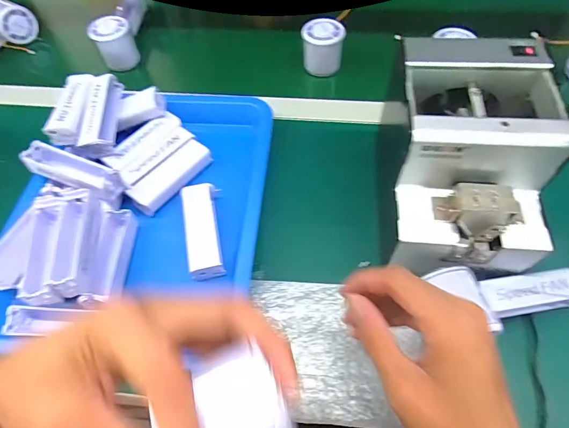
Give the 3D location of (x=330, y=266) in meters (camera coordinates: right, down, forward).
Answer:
(0.054, 0.062, 0.436)

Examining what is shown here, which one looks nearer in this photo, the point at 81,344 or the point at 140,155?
the point at 81,344

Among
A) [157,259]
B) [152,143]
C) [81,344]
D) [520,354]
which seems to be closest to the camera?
[81,344]

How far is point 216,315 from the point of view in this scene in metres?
0.195

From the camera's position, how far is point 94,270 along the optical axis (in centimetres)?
35.6

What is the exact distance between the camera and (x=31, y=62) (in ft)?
2.200

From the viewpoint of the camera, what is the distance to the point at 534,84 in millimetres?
334

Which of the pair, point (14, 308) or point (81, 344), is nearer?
point (81, 344)

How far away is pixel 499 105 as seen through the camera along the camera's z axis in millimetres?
363

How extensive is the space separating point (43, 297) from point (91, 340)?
204 mm

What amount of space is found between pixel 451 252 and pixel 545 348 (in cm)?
23.6

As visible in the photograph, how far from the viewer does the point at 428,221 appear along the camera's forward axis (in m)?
0.323

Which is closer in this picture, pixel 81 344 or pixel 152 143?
pixel 81 344

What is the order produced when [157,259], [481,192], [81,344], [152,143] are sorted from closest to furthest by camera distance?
[81,344]
[481,192]
[157,259]
[152,143]

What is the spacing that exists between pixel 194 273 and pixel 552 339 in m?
0.416

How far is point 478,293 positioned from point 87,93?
0.484 metres

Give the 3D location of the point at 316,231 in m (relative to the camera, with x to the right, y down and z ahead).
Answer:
(0.039, 0.021, 0.453)

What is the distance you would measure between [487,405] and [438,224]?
15.1 cm

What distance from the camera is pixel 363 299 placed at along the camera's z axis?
9.94 inches

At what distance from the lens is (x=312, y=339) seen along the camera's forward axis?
348 millimetres

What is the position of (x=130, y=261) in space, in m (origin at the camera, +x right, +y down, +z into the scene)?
(-0.162, 0.049, 0.392)

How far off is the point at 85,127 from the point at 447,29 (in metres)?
0.490

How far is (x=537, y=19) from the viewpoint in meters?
0.953
